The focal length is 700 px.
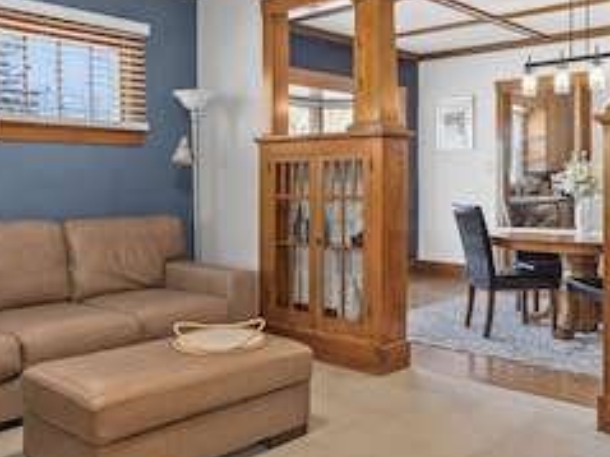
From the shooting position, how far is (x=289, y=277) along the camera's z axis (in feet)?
15.8

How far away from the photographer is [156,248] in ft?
15.3

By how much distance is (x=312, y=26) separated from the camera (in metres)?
6.70

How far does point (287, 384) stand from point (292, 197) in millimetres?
1902

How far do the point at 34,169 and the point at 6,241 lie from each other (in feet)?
2.08

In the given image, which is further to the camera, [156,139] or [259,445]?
[156,139]

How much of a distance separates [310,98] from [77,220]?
3.78 m

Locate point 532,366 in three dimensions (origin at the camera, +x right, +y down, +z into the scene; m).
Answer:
(1.36, 0.82, 4.40)

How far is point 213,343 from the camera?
3.03 m

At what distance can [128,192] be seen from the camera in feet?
16.0

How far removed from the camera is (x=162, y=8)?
16.6 ft

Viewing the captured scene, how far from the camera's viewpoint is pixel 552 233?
5.17 m

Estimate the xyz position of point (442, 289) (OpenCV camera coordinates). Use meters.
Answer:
(1.40, 0.61, 7.41)

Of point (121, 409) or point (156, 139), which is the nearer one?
point (121, 409)

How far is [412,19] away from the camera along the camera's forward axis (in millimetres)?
6594

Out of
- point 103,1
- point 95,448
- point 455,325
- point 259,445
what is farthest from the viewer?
point 455,325

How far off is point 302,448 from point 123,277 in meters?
1.86

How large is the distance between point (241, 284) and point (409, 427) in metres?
1.40

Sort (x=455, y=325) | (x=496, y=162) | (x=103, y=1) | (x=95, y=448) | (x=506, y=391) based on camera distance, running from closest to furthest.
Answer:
(x=95, y=448) < (x=506, y=391) < (x=103, y=1) < (x=455, y=325) < (x=496, y=162)

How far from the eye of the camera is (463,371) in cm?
430

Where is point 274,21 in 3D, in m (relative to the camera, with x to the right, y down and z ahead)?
(-0.23, -1.46, 4.82)

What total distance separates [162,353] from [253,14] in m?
2.87
